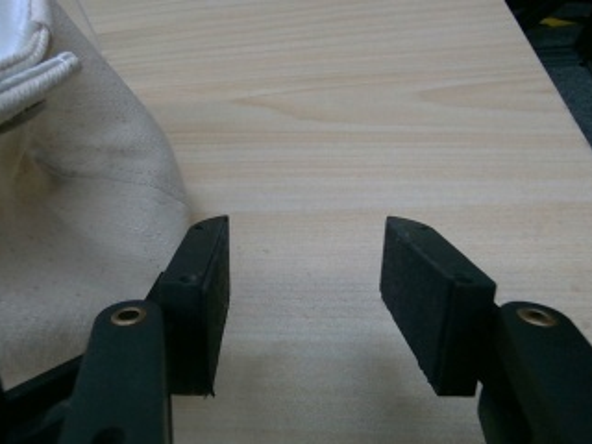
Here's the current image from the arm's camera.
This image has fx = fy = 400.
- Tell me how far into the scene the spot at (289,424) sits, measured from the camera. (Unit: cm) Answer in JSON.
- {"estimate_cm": 11.1}
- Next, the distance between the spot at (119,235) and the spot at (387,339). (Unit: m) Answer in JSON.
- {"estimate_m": 0.085}
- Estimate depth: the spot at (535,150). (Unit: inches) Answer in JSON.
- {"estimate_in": 6.3}
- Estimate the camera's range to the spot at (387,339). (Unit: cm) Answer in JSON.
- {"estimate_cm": 12.3}
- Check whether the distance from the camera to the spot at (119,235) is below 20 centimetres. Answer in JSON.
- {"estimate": true}
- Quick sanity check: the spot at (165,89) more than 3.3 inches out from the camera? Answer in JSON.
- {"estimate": true}
